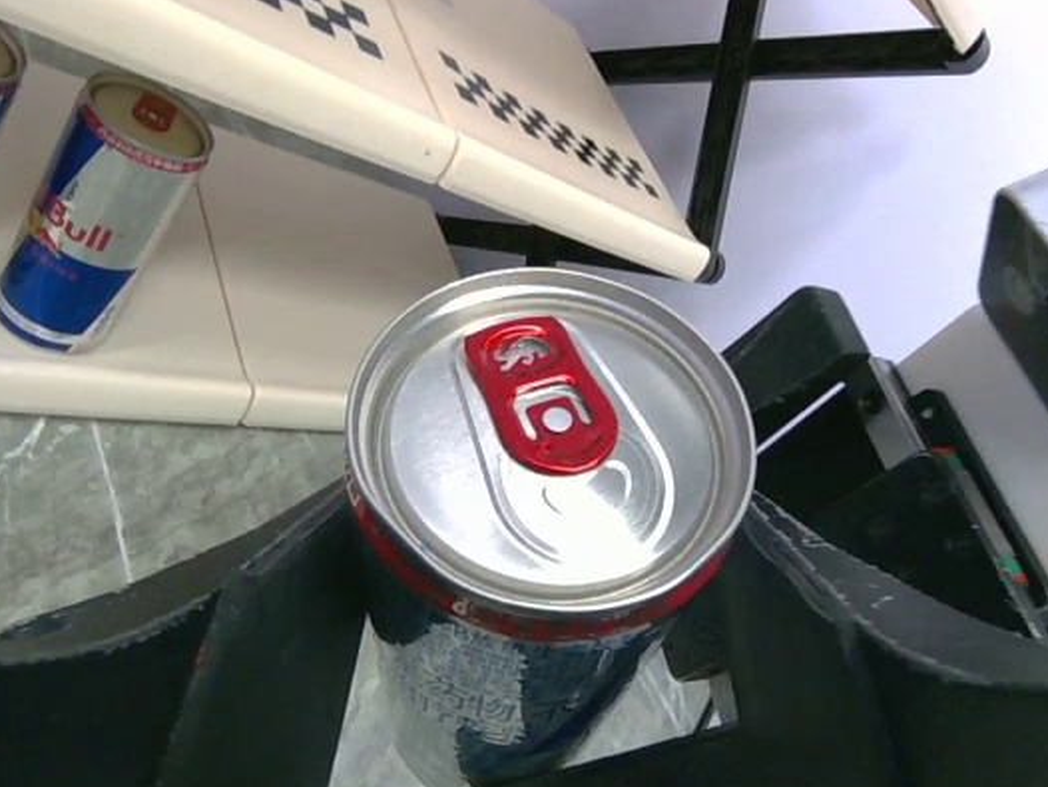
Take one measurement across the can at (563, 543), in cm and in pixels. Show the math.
Actual size ≈ 7.6 cm
Edge pixels: (518, 270), (594, 724)
Size in the image = √((594 − 518)² + (724 − 270)²) = 460 px
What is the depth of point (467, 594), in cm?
9.6
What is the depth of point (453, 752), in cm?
14.1
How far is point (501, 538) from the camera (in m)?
0.10
